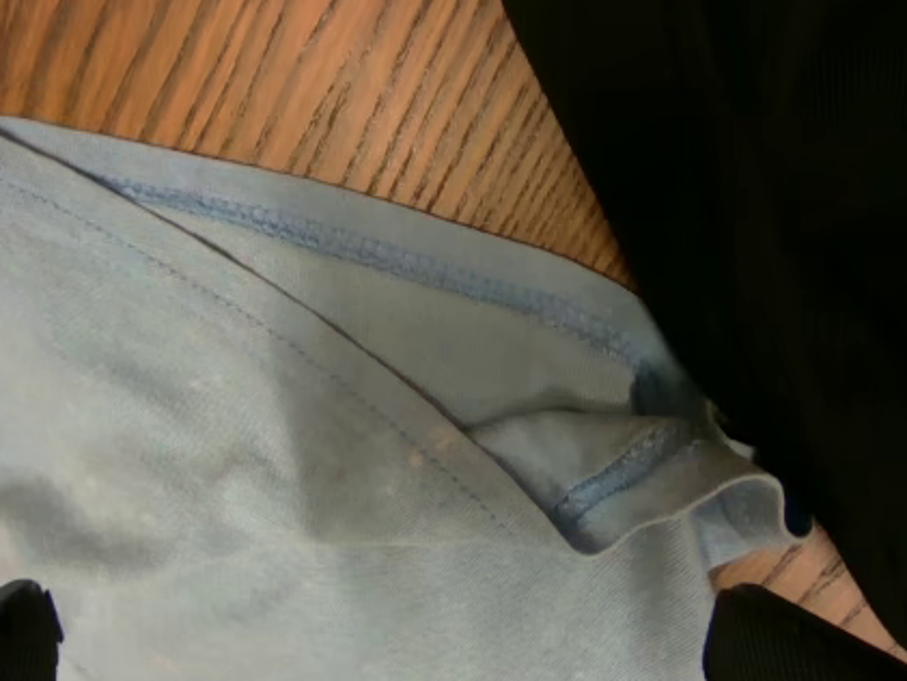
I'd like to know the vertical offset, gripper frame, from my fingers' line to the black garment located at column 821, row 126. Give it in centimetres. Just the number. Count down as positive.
-5.8
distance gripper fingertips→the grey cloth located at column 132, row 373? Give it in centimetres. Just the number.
10.2
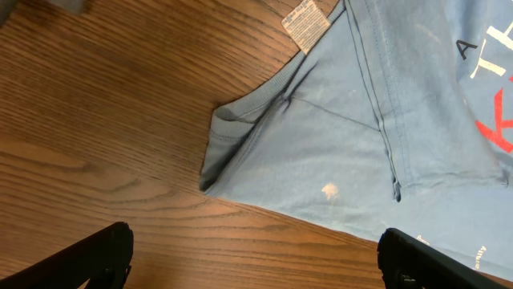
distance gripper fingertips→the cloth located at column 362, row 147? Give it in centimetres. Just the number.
15.9
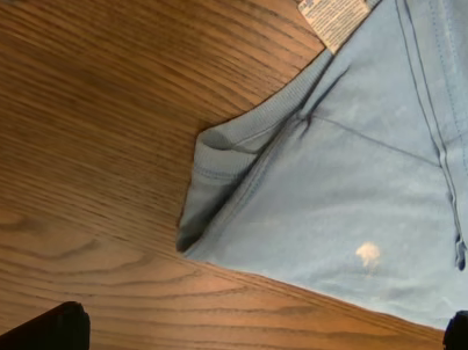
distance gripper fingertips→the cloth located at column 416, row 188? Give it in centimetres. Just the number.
15.5
